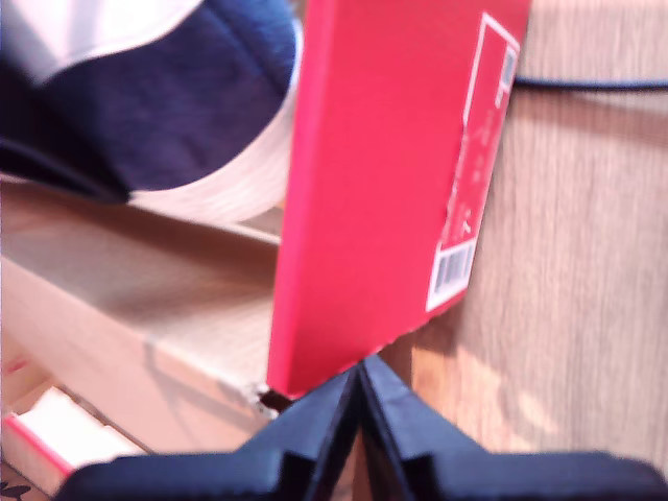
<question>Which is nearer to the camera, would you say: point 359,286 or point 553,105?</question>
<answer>Point 359,286.</answer>
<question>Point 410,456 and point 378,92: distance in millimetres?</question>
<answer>Around 70 mm.</answer>
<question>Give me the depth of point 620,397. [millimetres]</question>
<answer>Around 170 mm.</answer>
